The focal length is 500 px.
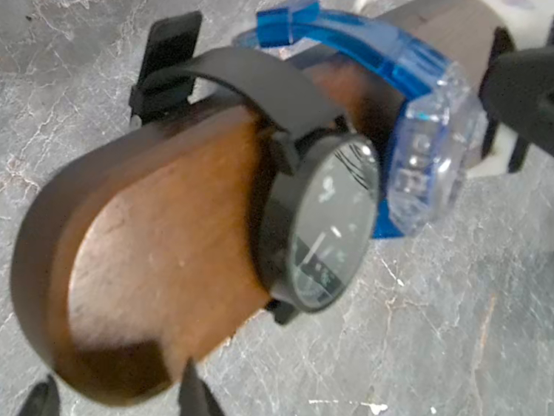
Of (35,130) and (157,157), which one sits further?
(35,130)

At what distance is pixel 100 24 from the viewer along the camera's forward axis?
26.9 cm

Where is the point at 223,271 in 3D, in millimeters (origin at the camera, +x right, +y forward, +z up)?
(-12, 110, -12)

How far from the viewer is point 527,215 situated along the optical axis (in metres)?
0.571

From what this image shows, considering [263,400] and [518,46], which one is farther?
[263,400]

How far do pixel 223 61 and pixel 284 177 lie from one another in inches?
1.26

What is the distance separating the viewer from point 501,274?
1.682 feet

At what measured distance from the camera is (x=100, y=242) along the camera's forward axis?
8.4 centimetres

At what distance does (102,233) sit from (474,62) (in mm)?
129

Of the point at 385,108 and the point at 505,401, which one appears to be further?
the point at 505,401

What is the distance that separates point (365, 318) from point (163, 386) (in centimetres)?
28.8

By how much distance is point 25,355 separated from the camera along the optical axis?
0.213 metres

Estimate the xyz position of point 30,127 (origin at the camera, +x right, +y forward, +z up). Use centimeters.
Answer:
(-12.4, 22.9, 3.6)

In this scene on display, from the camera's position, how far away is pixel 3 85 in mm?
221

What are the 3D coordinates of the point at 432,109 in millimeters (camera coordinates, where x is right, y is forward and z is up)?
(36, 141, 24)

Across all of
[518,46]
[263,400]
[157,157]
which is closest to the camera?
[157,157]

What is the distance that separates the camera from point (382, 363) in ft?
1.256

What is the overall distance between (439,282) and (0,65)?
1.175ft

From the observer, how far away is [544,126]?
0.547 ft

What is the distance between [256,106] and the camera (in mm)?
113

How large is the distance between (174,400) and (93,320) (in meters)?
0.194

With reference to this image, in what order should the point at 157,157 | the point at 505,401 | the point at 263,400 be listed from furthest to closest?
the point at 505,401, the point at 263,400, the point at 157,157

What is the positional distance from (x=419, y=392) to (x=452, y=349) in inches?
2.09
